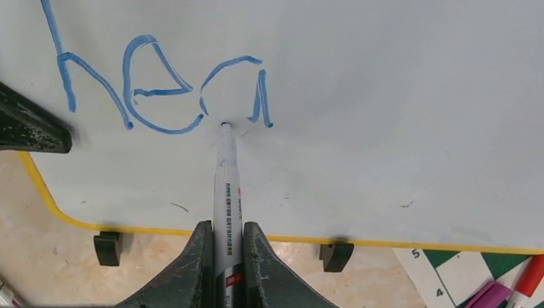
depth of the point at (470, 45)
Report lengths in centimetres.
15.7 cm

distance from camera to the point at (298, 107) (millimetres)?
174 mm

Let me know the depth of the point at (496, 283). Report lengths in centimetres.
30.5 cm

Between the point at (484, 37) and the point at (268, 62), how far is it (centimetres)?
8.1 cm

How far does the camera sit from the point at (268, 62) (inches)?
6.1 in

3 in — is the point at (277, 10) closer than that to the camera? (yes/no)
no

